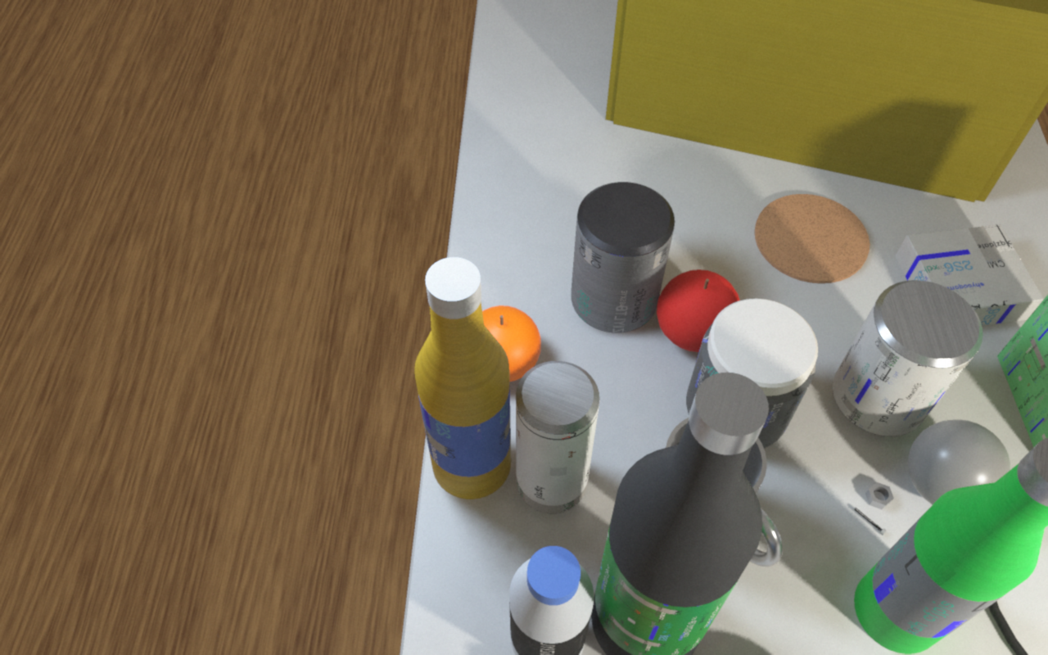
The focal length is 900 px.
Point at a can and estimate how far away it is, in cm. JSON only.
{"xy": [621, 255], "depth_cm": 66.2}
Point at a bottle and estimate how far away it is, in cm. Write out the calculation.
Pixel: (463, 386)
Edges: (416, 380), (509, 376)
Span in the image = sqrt((509 - 416)^2 + (380 - 376)^2) = 93 px
Real span: about 5.7 cm
Depth = focal length * real span / span in the image = 900 * 5.7 / 93 = 55.2 cm
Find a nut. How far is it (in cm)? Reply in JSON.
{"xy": [883, 491], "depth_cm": 66.8}
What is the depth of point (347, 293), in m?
1.723
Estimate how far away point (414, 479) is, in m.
1.508
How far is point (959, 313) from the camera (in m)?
0.628
